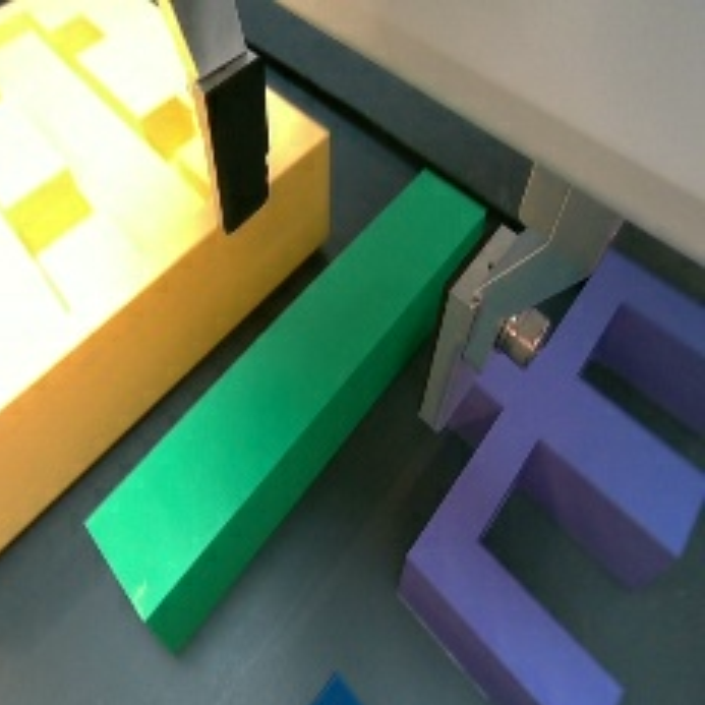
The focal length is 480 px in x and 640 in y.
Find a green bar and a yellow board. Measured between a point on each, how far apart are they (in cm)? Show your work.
Green bar: at (193, 514), depth ≈ 16.5 cm
Yellow board: at (77, 257), depth ≈ 19.8 cm
Difference in the image plane ≈ 9.3 cm
Depth difference = 19.8 - 16.5 = 3.3 cm
Total distance = √(difference in the image plane² + depth difference²) = √(9.3² + 3.3²) = 9.9 cm
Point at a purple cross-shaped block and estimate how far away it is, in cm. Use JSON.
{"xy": [630, 502], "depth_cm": 16.9}
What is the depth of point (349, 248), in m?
0.220
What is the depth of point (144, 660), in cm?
17.9
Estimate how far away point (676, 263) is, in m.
0.227
